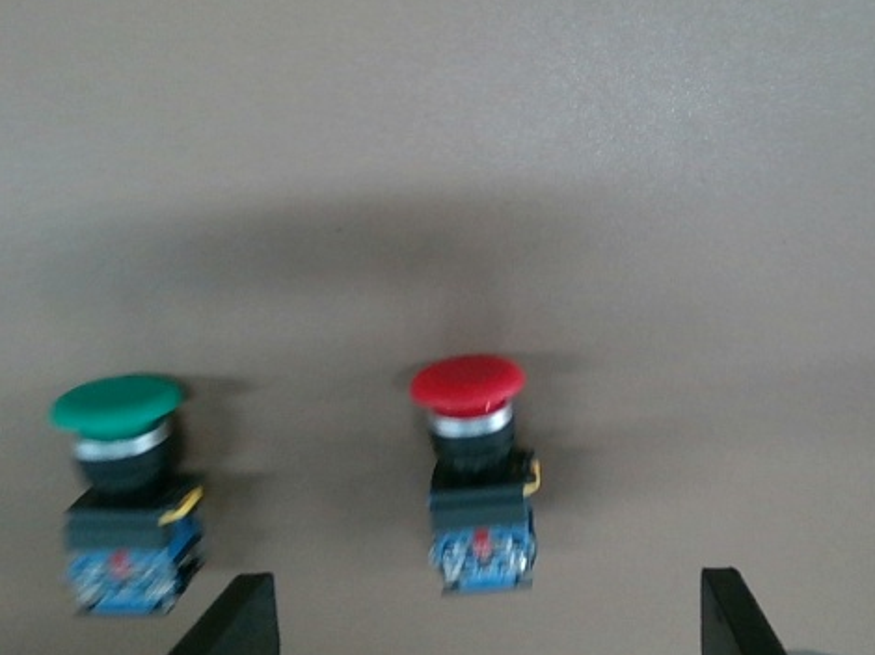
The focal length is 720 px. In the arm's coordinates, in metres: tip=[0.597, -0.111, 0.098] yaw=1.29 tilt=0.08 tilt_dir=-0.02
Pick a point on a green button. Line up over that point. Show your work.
Green button: at (121, 495)
Where the gripper would land: (497, 449)
Offset right in the picture ~ -0.131 m
Offset up in the picture ~ -0.016 m
Picture right, in the arm's axes = (cos(yaw), sin(yaw)) = (cos(1.29), sin(1.29)) = (0.277, 0.961)
Picture up, in the arm's axes = (-sin(yaw), cos(yaw)) = (-0.961, 0.277)
Move = offset right * picture right + offset up * picture up = -0.131 * (0.277, 0.961) + (-0.016) * (-0.961, 0.277) = (-0.021, -0.130) m
New position = tip + move = (0.597, -0.111) + (-0.021, -0.130) = (0.576, -0.241) m
Length of the move = sqrt((-0.021)**2 + (-0.130)**2) = 0.132 m
Lined up before the move (within 0.02 m)? 0.132 >= 0.02, so no
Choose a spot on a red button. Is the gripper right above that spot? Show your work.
Red button: at (473, 495)
Where the gripper would land: (497, 449)
Offset right in the picture ~ -0.008 m
Offset up in the picture ~ -0.015 m
Picture right, in the arm's axes = (cos(yaw), sin(yaw)) = (cos(1.29), sin(1.29)) = (0.277, 0.961)
Picture up, in the arm's axes = (-sin(yaw), cos(yaw)) = (-0.961, 0.277)
Move = offset right * picture right + offset up * picture up = -0.008 * (0.277, 0.961) + (-0.015) * (-0.961, 0.277) = (0.012, -0.012) m
New position = tip + move = (0.597, -0.111) + (0.012, -0.012) = (0.609, -0.123) m
Length of the move = sqrt(0.012**2 + (-0.012)**2) = 0.017 m
Lined up (within 0.02 m)? 0.017 < 0.02, so yes
